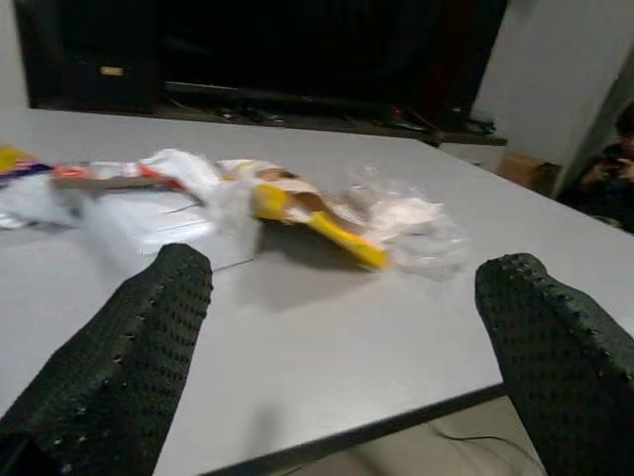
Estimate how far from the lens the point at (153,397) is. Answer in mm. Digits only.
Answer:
70
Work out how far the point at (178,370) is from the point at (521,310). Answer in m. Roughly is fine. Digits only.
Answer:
0.07
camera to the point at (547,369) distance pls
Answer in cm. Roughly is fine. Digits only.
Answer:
7
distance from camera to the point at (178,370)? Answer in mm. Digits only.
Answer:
81
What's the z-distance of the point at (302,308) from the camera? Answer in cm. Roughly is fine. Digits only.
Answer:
28
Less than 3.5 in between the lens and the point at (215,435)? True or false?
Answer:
false
